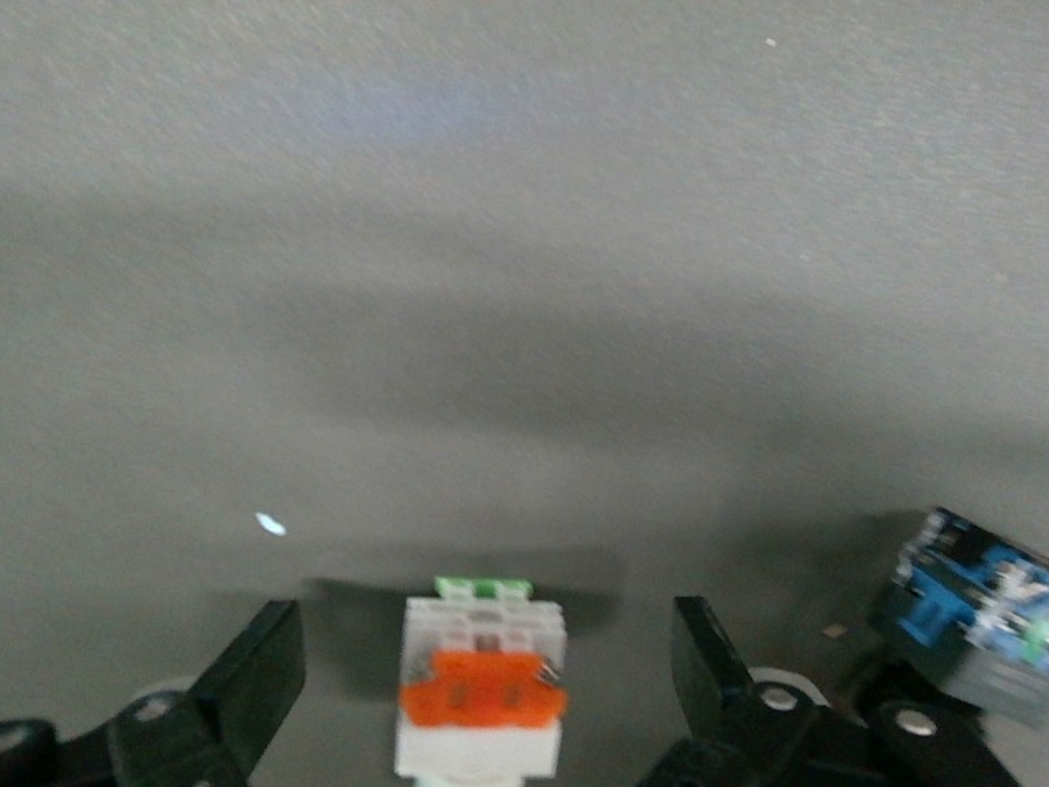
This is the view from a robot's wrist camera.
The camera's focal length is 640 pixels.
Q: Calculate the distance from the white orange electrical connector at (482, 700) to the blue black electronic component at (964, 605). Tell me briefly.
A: Best guess: 11.7 cm.
